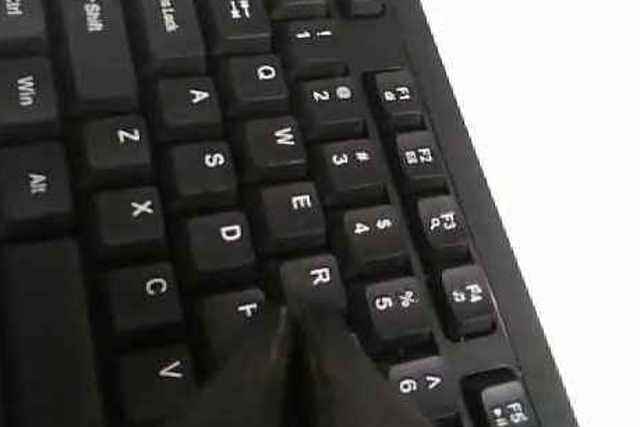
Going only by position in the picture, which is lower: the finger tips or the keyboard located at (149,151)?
the finger tips
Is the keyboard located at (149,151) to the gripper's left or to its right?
left
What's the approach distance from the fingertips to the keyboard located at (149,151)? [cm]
5.8
